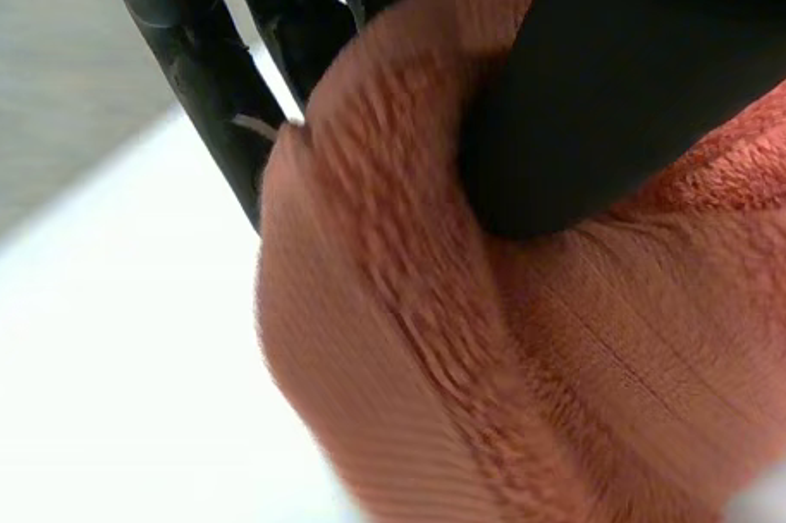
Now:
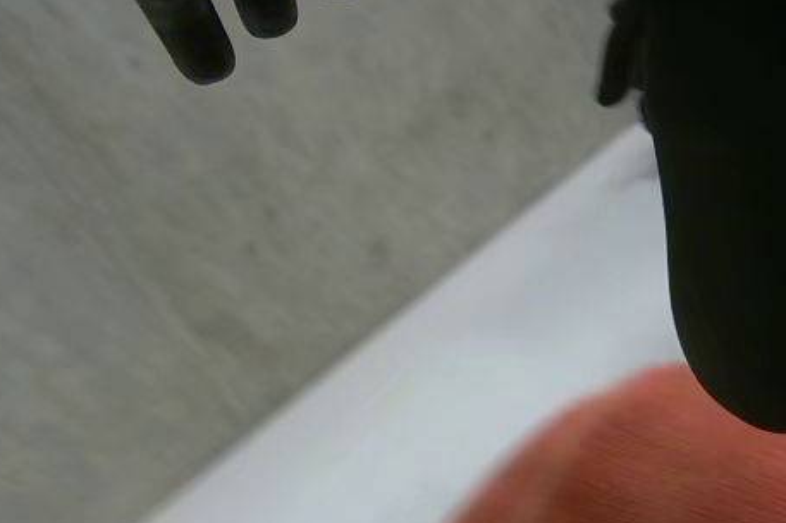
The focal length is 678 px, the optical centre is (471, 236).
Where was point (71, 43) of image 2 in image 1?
out of view
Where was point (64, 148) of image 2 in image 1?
out of view
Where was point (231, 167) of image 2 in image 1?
out of view
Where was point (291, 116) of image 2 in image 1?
out of view
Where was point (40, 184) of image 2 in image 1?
out of view
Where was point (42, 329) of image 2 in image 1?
out of view
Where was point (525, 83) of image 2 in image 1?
out of view
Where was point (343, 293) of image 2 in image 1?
out of view
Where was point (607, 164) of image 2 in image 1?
out of view
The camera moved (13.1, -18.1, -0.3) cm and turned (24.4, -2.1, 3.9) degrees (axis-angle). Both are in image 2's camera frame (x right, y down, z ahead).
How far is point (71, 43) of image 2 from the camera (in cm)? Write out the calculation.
Same point in image 1: out of view, so can't triangulate
Estimated depth ≈ 60.4 cm
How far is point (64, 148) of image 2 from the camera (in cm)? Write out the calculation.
Same point in image 1: out of view, so can't triangulate
Estimated depth ≈ 59.7 cm
